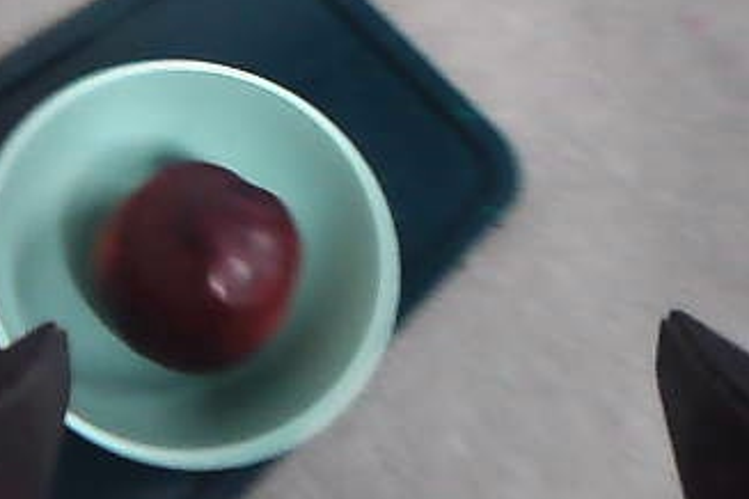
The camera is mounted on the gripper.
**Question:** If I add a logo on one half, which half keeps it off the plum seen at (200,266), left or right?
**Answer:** right

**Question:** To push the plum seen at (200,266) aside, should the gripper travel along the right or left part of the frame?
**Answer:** left

